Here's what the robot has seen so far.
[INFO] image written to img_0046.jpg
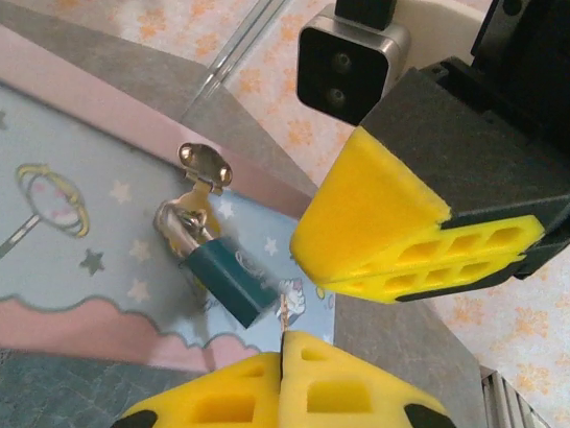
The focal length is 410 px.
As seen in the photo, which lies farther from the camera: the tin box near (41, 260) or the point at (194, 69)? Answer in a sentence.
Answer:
The point at (194, 69) sits farther back.
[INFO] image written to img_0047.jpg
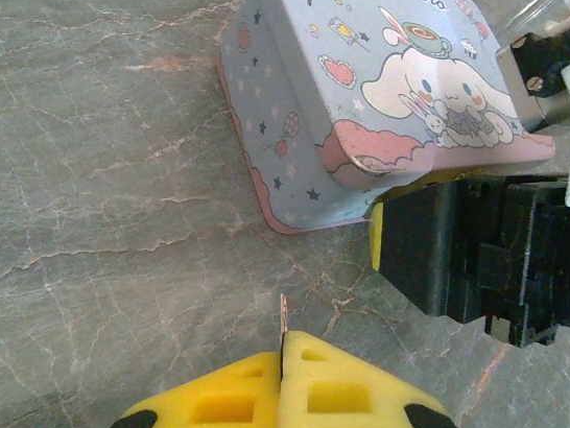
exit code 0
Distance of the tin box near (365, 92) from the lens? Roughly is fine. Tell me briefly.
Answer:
Roughly 0.18 m.
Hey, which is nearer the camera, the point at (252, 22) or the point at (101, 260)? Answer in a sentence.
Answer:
It's the point at (101, 260).
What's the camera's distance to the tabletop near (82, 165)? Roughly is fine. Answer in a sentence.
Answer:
The tabletop near (82, 165) sits about 0.18 m away.
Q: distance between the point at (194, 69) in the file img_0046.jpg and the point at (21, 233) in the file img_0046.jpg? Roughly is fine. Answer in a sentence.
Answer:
They're about 0.67 m apart.
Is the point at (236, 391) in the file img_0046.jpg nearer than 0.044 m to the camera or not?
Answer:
No
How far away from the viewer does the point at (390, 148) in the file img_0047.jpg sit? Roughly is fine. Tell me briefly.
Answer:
Estimated at 0.17 m.
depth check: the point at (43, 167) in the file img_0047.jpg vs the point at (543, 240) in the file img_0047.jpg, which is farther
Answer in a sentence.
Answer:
I think the point at (43, 167) in the file img_0047.jpg.
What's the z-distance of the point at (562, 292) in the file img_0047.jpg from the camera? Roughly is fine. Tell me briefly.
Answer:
Roughly 0.15 m from the viewpoint.
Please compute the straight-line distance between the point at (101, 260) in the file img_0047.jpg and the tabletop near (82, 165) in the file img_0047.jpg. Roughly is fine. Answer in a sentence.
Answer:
It's about 0.05 m.
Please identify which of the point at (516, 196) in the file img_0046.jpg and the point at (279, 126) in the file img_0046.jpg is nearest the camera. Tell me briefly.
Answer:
Closer: the point at (516, 196) in the file img_0046.jpg
